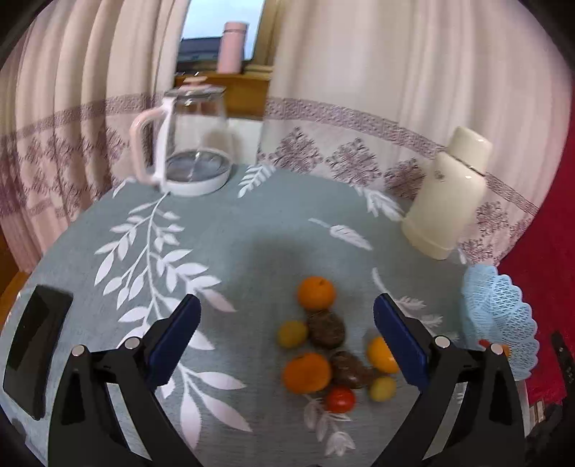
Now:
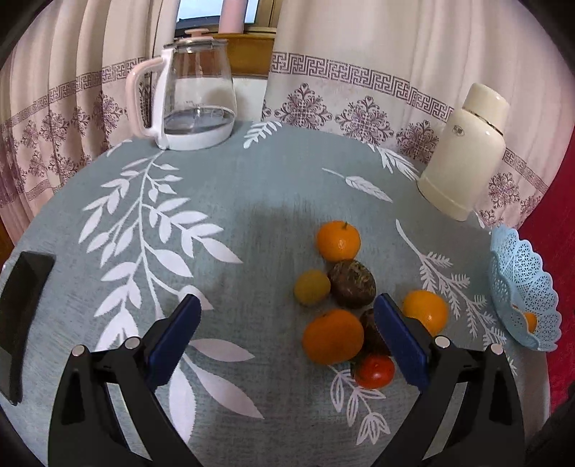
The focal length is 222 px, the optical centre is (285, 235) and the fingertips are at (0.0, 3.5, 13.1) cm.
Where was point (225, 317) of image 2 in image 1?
[222, 355]
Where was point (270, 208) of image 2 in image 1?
[260, 260]
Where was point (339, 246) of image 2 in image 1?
[316, 299]
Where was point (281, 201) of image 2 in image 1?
[270, 254]
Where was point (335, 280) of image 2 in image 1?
[312, 328]
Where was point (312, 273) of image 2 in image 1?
[293, 321]
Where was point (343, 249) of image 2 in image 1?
[319, 302]
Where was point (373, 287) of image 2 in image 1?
[344, 333]
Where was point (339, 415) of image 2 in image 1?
[311, 432]
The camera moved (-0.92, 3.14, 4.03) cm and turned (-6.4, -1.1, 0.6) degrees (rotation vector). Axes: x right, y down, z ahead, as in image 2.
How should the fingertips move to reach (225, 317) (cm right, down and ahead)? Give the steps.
Same point in image 1: (222, 355)
Lens distortion: too large to triangulate
Estimated depth ≈ 14.6 cm
Right of the camera ≈ -4.3 cm
Down from the camera ≈ 5.8 cm
From the fingertips = (right, down, depth) - fingertips = (-4.3, 5.8, 14.6) - (0.0, 3.5, 13.1) = (-4.3, 2.3, 1.5) cm
Is that point where the fingertips would close? no
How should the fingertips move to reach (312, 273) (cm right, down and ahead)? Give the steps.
Same point in image 1: (293, 321)
Lens distortion: too large to triangulate
Estimated depth ≈ 16.2 cm
Right of the camera = (x - centre x) * depth / focal length = (312 - 285) * 16.2 / 222 = 2.0 cm
Down from the camera = (y - centre y) * depth / focal length = (273 - 235) * 16.2 / 222 = 2.8 cm
From the fingertips = (right, down, depth) - fingertips = (2.0, 2.8, 16.2) - (0.0, 3.5, 13.1) = (2.0, -0.7, 3.1) cm
Is that point where the fingertips would close? no
